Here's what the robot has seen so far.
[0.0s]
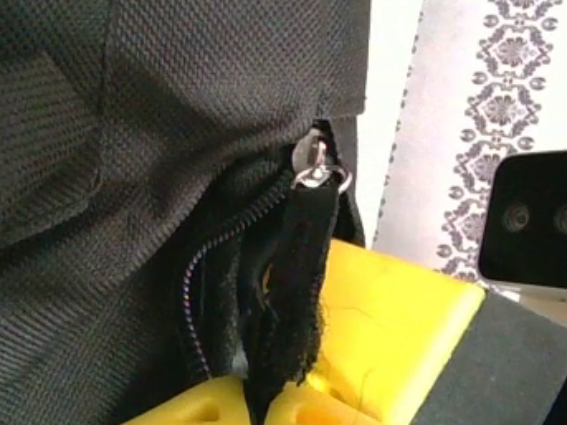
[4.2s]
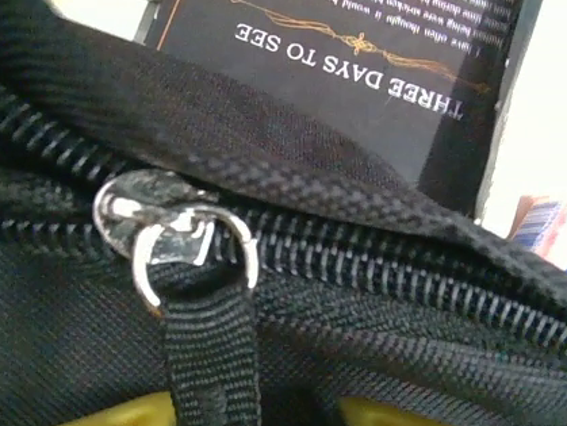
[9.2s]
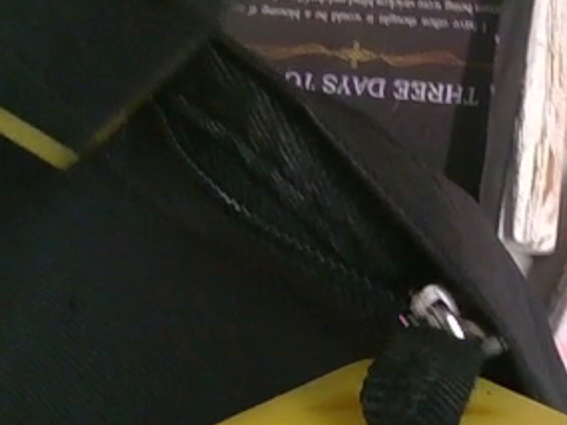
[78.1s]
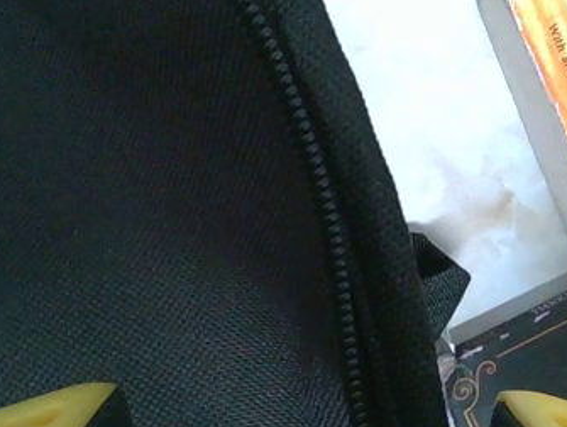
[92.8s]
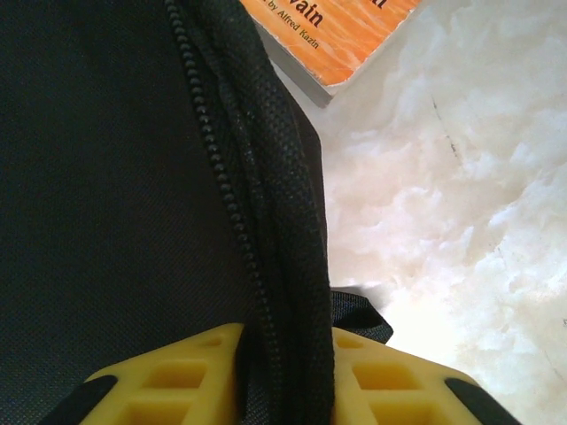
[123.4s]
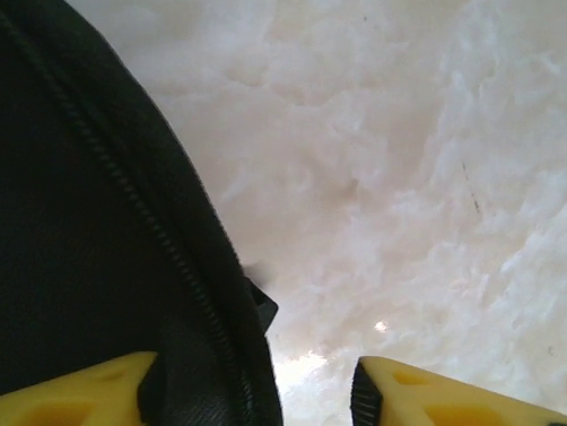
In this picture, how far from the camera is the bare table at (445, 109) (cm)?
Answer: Around 24.7 cm.
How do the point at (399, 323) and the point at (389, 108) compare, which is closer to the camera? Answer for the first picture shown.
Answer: The point at (399, 323).
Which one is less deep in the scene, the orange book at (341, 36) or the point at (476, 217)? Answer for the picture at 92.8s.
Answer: The orange book at (341, 36).
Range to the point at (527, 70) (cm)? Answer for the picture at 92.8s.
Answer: Around 17.8 cm.
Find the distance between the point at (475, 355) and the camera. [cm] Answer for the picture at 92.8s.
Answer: Around 18.9 cm.
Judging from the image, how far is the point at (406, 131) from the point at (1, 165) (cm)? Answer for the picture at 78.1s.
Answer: Around 12.5 cm.
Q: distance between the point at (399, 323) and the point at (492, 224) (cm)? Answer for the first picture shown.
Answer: Around 9.4 cm.
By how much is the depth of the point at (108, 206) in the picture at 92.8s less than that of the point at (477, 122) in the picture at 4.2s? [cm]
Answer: 6.5 cm.
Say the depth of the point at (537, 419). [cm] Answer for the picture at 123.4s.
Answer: Around 6.7 cm.
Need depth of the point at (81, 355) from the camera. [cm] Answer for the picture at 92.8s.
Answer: Around 11.8 cm.
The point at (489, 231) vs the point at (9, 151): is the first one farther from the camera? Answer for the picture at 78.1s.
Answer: Yes.
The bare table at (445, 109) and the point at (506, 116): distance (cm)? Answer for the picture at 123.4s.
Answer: Around 4.1 cm.
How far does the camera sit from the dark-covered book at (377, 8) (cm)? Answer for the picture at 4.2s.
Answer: Around 19.8 cm.
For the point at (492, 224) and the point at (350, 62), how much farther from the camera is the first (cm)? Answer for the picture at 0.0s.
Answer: Around 7.4 cm.
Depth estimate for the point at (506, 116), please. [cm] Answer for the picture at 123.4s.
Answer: Around 26.0 cm.
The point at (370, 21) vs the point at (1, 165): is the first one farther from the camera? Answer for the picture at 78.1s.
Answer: Yes.
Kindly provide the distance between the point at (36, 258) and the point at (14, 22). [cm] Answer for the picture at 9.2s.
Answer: Around 12.8 cm.
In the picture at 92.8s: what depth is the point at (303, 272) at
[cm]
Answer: Around 6.0 cm.
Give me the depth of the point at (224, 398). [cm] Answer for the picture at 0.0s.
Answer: Around 8.5 cm.
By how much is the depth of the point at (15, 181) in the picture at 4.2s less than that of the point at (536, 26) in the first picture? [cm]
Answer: 58.2 cm.
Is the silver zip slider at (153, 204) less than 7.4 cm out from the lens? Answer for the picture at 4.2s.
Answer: Yes.
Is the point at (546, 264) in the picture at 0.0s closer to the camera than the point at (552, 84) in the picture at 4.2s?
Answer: Yes.
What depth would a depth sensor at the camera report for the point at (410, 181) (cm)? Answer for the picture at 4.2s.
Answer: Around 18.7 cm.
